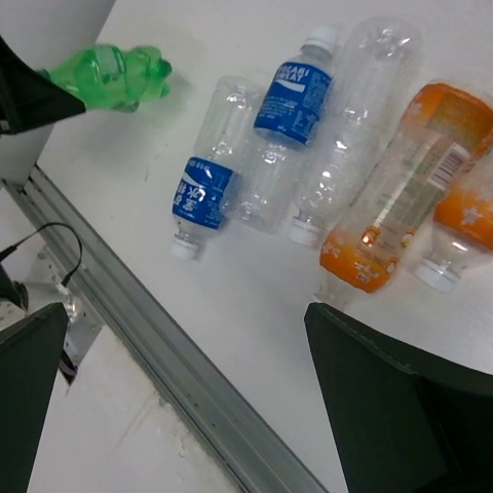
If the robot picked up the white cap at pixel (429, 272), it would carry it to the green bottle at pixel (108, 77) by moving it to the left in the frame.
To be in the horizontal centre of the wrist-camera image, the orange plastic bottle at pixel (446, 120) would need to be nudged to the left.
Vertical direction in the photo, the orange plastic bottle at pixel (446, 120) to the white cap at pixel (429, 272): down.
